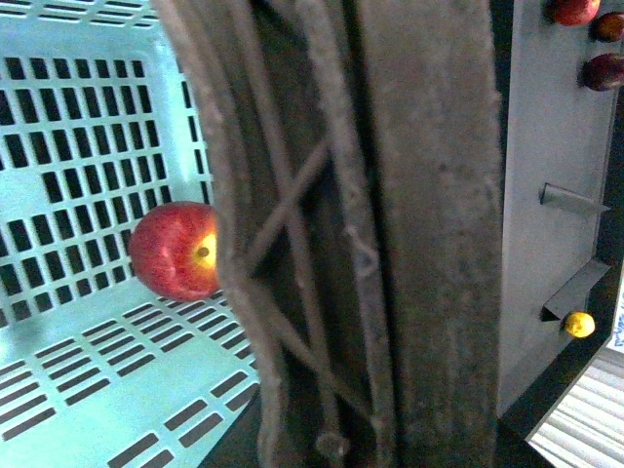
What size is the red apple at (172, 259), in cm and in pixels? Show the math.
Physical size ≈ 6.7 cm
Edge pixels: (170, 203), (174, 299)
Size in pixels = √((174 - 170)² + (299 - 203)²) = 96 px
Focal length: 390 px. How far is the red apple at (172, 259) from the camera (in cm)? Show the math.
Depth = focal length · physical size / size in pixels = 390 · 6.7 / 96 = 27.2 cm
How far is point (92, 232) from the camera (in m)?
0.28
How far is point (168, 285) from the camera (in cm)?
25.9
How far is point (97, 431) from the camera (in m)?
0.19
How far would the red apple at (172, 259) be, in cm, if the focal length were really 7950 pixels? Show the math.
Depth = focal length · physical size / size in pixels = 7950 · 6.7 / 96 = 554.8 cm
